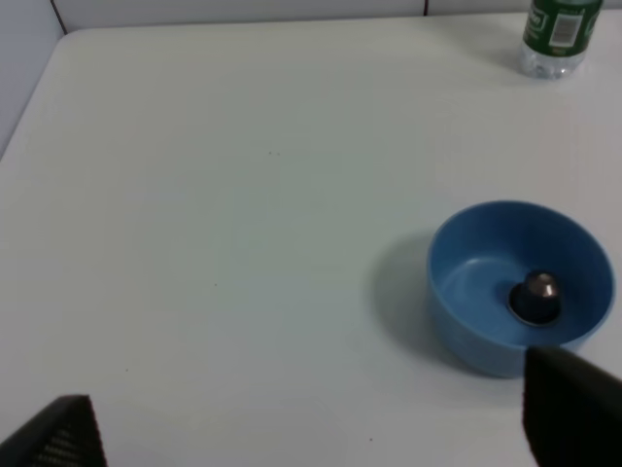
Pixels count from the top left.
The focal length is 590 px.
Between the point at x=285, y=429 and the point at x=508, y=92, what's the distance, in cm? About 39.4cm.
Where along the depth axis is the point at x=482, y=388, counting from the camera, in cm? About 38.1cm.
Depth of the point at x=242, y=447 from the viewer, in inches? About 14.3in.
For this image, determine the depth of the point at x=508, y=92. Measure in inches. About 22.9in.
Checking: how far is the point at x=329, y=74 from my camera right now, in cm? About 61.7cm.
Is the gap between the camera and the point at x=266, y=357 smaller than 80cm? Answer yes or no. Yes.
